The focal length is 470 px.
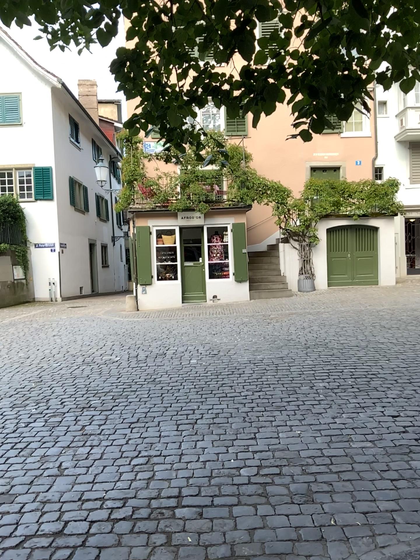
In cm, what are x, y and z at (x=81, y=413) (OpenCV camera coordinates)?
(-131, 136, 468)

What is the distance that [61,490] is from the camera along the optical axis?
3160 mm

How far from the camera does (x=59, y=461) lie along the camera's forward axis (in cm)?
361

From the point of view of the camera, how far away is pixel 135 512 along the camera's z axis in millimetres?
2848

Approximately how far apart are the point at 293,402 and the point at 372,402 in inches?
29.2

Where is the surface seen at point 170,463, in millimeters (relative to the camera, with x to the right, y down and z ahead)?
(-300, 1382, 3477)

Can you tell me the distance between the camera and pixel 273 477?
126 inches

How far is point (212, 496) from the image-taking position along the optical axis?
3.00m

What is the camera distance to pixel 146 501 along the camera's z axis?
9.74 ft

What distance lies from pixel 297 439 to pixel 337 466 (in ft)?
1.67

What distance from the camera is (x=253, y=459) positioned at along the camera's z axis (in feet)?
11.5

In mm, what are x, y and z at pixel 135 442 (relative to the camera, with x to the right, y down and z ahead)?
(-630, 1369, 3904)

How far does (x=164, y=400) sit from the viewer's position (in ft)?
16.2

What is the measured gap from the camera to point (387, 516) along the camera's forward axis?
2.67 metres
